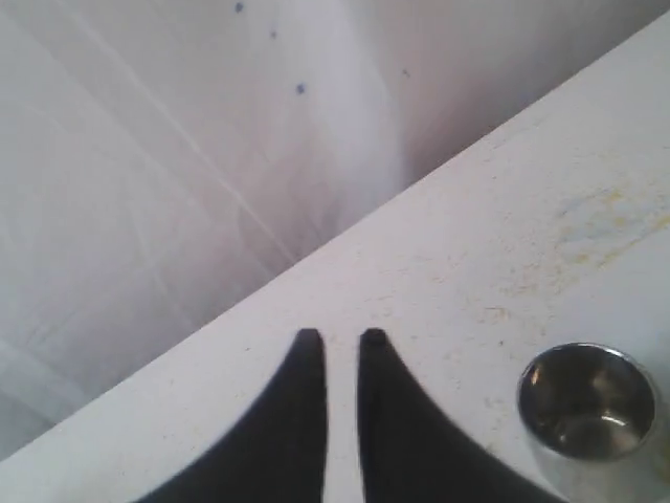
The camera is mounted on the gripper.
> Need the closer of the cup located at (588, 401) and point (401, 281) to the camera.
The cup located at (588, 401).
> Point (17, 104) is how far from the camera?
Around 19.8 inches.
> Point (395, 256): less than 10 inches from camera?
No.
